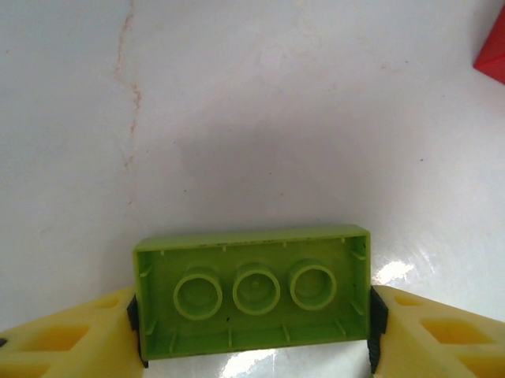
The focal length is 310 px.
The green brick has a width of 3.2 centimetres.
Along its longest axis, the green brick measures 6.3 centimetres.
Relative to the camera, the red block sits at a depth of 9.1 centimetres.
